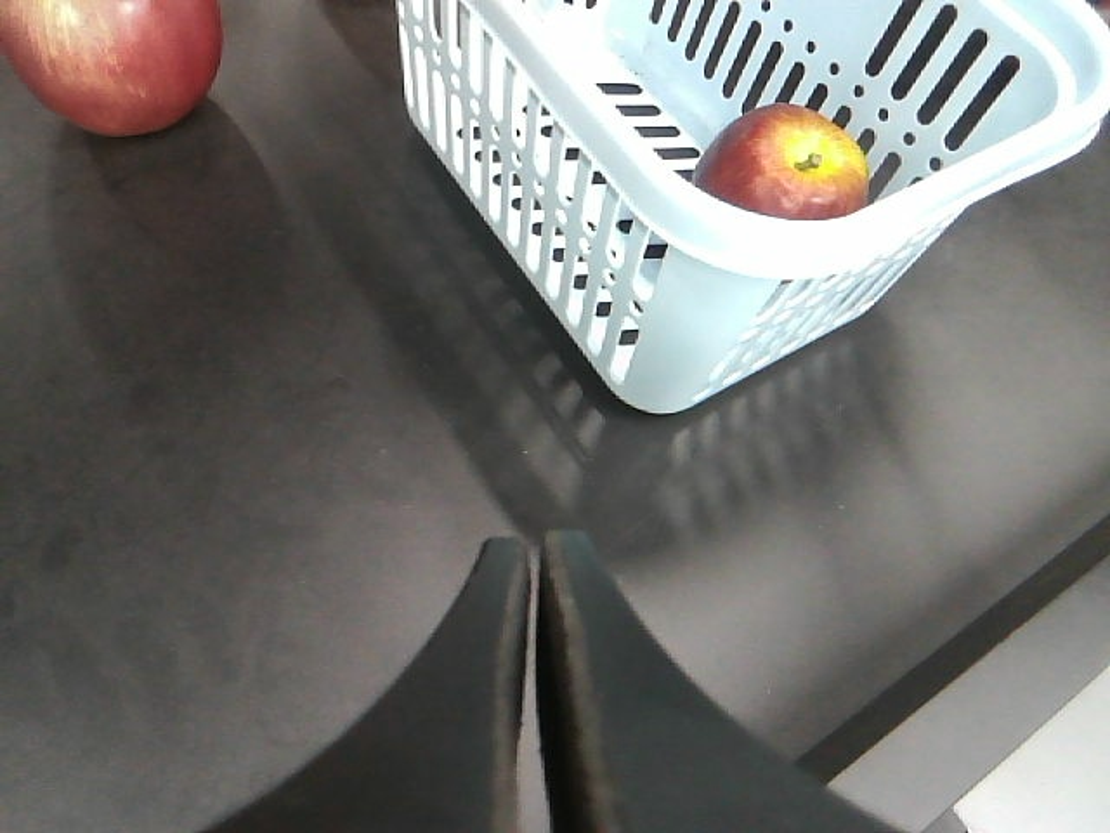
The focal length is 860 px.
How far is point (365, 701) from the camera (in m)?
0.29
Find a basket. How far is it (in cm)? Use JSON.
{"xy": [573, 113], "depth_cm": 26.1}
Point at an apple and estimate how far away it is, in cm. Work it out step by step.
Location: (784, 160)
Endpoints: (715, 138), (868, 189)
Span in pixels = sqrt((868 - 715)^2 + (189 - 138)^2) = 161 px
Physical span: about 6.7 cm
Distance = focal length * physical span / span in pixels = 860 * 6.7 / 161 = 35.8 cm
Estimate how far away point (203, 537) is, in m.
0.32
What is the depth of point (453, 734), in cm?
7.1
